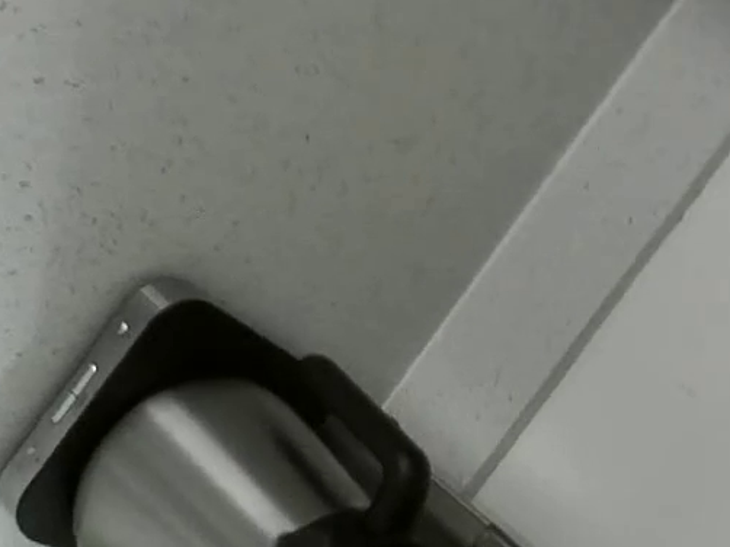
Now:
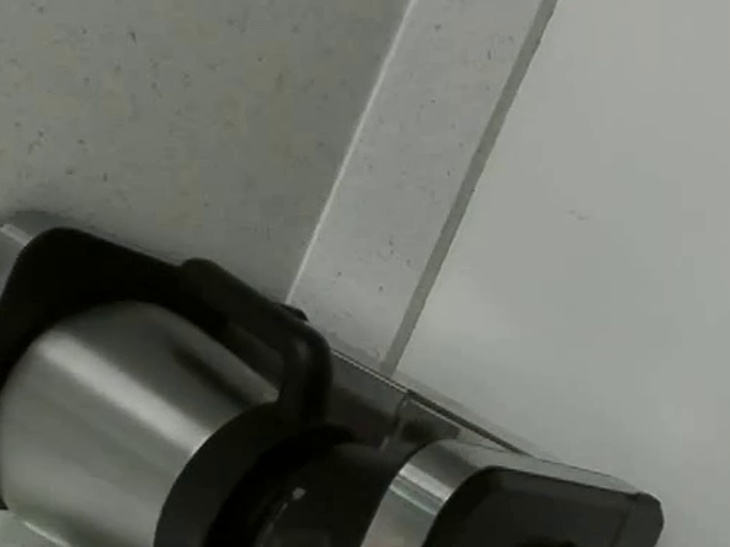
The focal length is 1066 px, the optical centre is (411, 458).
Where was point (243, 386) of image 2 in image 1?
[336, 486]
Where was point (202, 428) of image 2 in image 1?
[289, 519]
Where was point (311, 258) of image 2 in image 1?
[415, 373]
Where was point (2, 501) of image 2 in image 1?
[75, 545]
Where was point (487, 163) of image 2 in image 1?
[607, 321]
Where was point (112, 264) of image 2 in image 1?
[236, 342]
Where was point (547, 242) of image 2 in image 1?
[651, 408]
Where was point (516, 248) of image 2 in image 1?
[619, 407]
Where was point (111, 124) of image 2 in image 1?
[265, 212]
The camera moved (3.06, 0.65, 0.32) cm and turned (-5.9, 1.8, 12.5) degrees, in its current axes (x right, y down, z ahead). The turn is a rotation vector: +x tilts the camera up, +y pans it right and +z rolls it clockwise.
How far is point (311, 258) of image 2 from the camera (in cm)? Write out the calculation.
Match in image 1: (415, 373)
Lens distortion: small
With the camera's turn undone = (415, 373) rotated by (5.9, -1.8, -12.5) degrees = (351, 267)
Disparity in x = 351 - 311 = 40 px
Pixels from centre = 351 - 411 = -60 px
Depth = (focal length × move right - pixels from centre × move ahead) / disparity = (1066 × 3.06 - (-60) × 0.32) / 40 = (3261.96 - (-19.2)) / 40 = 3281.16 / 40 = 82.0 cm
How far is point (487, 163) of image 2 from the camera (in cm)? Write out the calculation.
Match in image 1: (607, 321)
Lens distortion: small
With the camera's turn undone = (607, 321) rotated by (5.9, -1.8, -12.5) degrees = (530, 173)
Disparity in x = 530 - 487 = 43 px
Pixels from centre = 530 - 411 = 119 px
Depth = (focal length × move right - pixels from centre × move ahead) / disparity = (1066 × 3.06 - 119 × 0.32) / 43 = (3261.96 - 38.08) / 43 = 3223.88 / 43 = 75.0 cm
